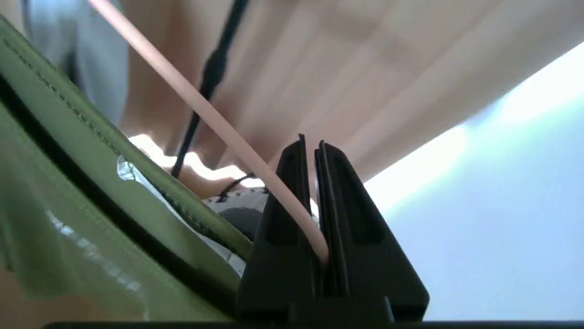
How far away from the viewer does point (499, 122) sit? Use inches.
The depth is 28.7 inches.
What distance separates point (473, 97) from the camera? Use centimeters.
Looks like 72.5 centimeters.
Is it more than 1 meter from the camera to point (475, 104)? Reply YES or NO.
NO.
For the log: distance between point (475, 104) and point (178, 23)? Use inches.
Somewhere around 30.0 inches.
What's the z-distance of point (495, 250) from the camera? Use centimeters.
Its depth is about 75.0 centimeters.
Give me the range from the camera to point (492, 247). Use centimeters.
75.5 centimeters.
